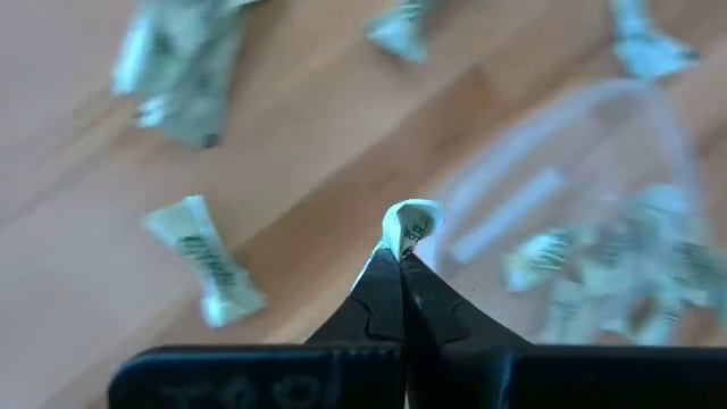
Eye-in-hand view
The lateral shift required before the jaws line up with the white sachet located at <180, 225> is 9 cm to the left.
Along the tool axis, the white sachet located at <180, 225> sits beyond the tool tip by 6 cm.
